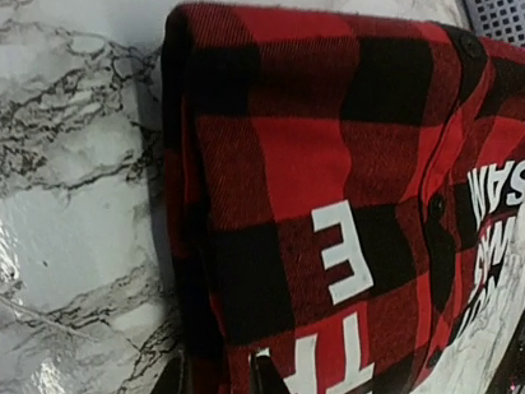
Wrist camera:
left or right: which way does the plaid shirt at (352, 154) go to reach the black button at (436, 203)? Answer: Right.
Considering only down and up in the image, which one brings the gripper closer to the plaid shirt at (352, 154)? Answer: Up.
